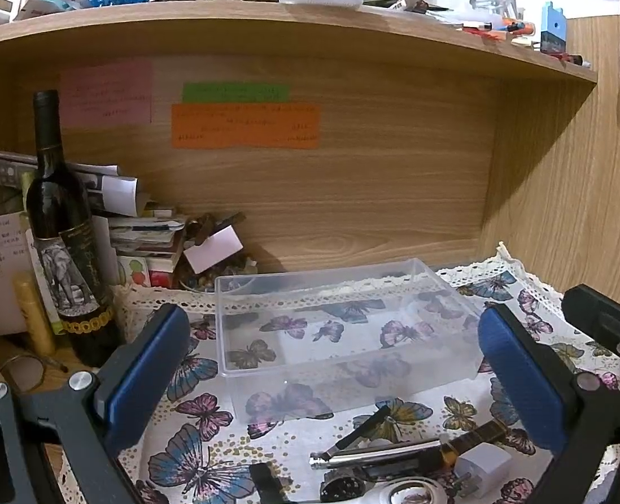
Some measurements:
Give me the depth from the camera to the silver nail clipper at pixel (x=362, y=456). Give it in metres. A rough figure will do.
Roughly 0.24 m
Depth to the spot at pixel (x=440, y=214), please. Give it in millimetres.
Roughly 568 mm
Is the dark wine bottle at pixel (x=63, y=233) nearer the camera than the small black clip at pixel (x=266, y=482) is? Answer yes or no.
No
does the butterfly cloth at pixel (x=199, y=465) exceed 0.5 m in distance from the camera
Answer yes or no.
No
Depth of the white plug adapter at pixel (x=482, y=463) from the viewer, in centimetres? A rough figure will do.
Roughly 20 cm
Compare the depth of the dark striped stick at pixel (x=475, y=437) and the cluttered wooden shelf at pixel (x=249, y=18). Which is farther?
The dark striped stick
